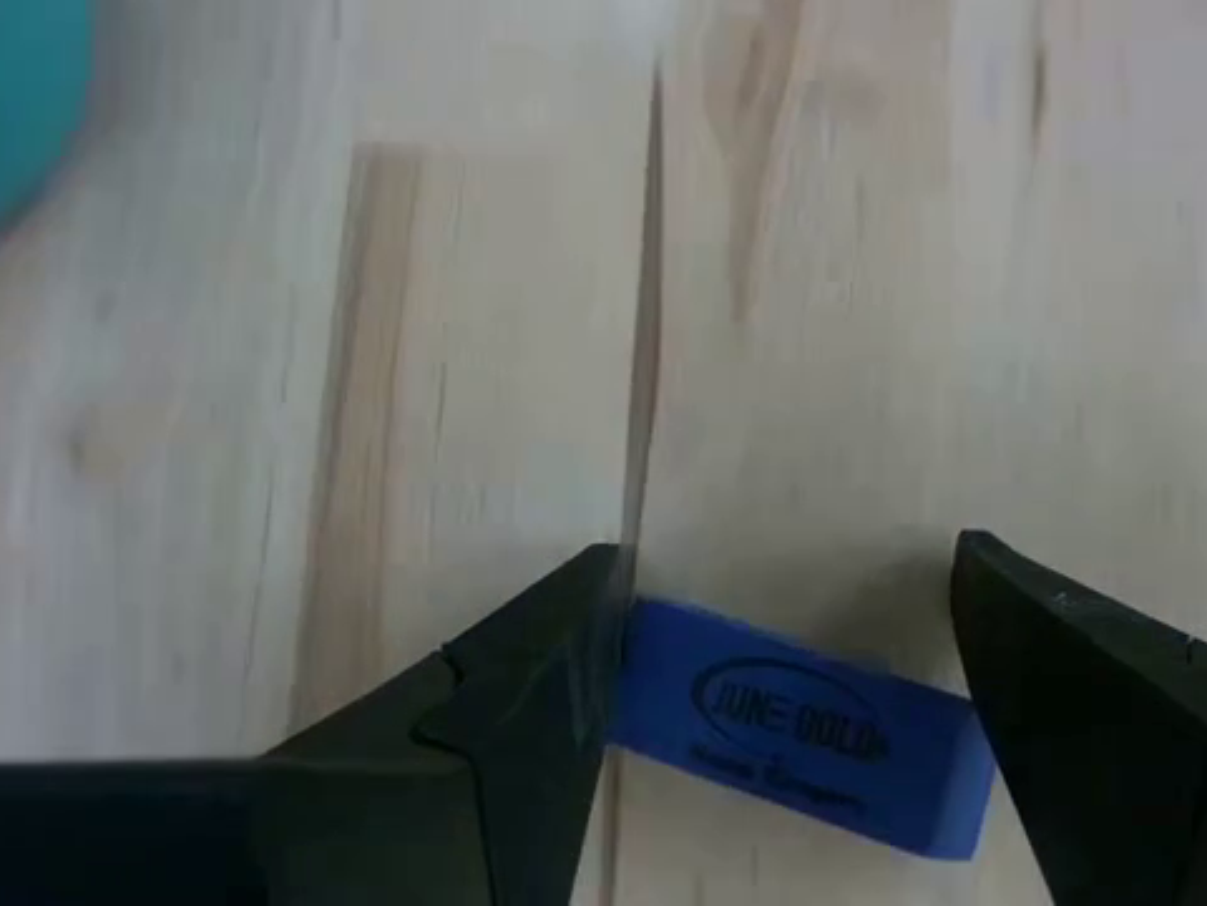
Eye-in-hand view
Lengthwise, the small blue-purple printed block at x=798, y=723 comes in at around 4.5 cm.
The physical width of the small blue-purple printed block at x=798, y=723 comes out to 1.7 cm.
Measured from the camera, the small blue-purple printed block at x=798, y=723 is 9.6 cm away.
